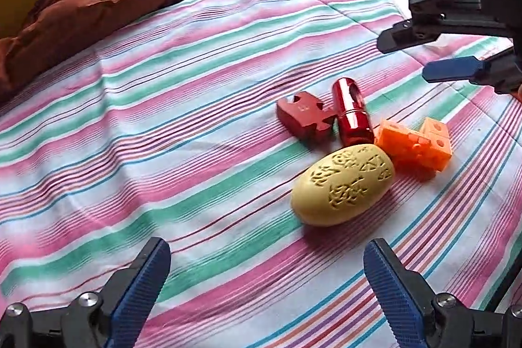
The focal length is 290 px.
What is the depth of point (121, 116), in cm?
23.2
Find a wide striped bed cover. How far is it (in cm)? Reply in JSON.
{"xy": [156, 132], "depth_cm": 22.3}
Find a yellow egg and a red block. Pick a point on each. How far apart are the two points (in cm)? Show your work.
Yellow egg: at (352, 178), depth ≈ 16.5 cm
Red block: at (305, 119), depth ≈ 21.3 cm
Gap in the image plane ≈ 4.7 cm
Depth gap = 21.3 - 16.5 = 4.8 cm
Distance = sqrt(gap in the image plane^2 + depth gap^2) = sqrt(4.7^2 + 4.8^2) = 6.7 cm
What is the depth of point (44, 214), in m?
0.170
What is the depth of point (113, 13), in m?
0.312
